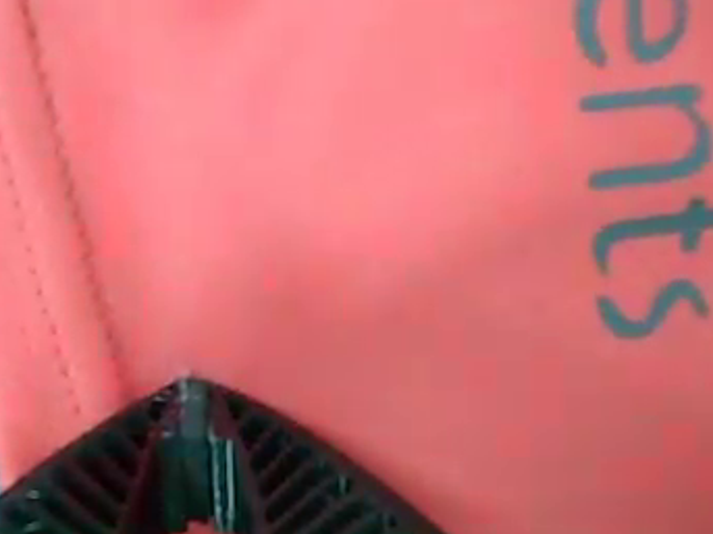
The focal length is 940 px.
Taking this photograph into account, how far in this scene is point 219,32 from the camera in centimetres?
10.8

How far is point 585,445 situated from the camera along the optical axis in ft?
0.396

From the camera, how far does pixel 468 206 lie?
113 millimetres

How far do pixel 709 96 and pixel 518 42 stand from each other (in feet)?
0.077

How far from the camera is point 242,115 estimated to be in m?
0.110

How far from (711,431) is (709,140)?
3.5 cm

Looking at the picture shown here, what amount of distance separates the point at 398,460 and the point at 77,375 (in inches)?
1.58

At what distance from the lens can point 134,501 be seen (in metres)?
0.096

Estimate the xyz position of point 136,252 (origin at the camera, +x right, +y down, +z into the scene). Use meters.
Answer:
(-0.026, -0.002, 0.111)

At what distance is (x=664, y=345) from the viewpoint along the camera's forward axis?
12.0cm

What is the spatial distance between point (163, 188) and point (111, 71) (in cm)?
1.5

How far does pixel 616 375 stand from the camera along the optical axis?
12.0cm

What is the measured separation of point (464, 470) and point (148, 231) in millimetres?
48

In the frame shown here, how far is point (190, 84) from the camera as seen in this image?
10.8 centimetres

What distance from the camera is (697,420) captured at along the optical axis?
122mm

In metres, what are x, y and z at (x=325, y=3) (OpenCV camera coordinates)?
(-0.004, -0.030, 0.109)

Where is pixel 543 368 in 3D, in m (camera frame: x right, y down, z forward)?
(0.022, 0.012, 0.118)

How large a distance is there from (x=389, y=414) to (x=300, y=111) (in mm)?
38
